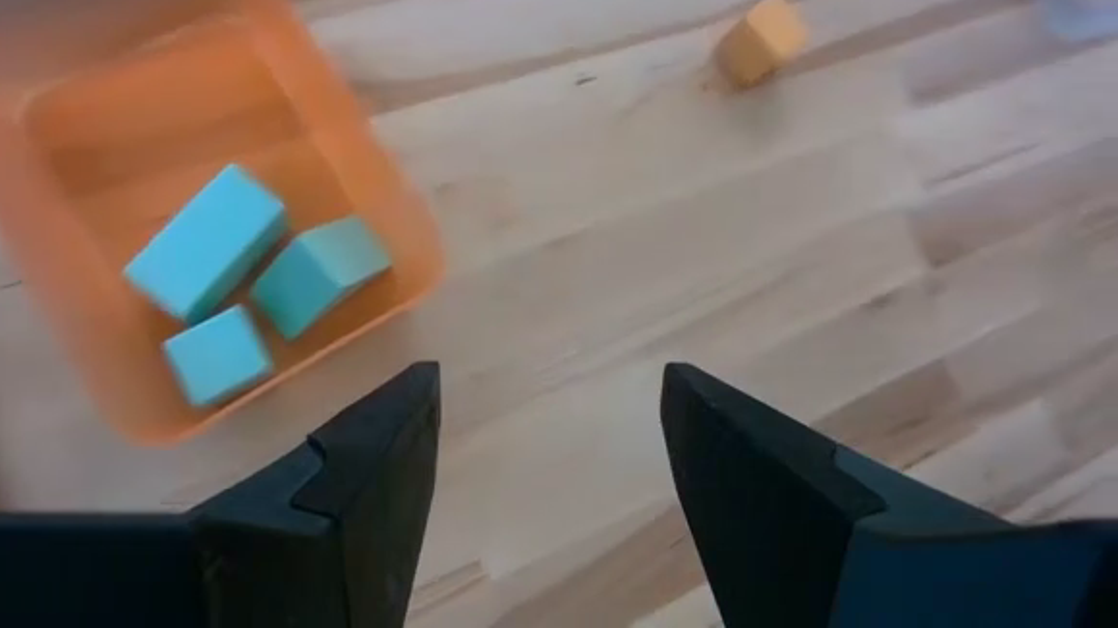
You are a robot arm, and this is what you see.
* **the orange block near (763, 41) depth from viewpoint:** 33.0 cm.
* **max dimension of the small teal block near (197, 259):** 6.1 cm.
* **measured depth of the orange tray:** 28.4 cm.
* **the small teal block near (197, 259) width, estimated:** 3.5 cm.
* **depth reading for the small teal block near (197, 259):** 24.9 cm.
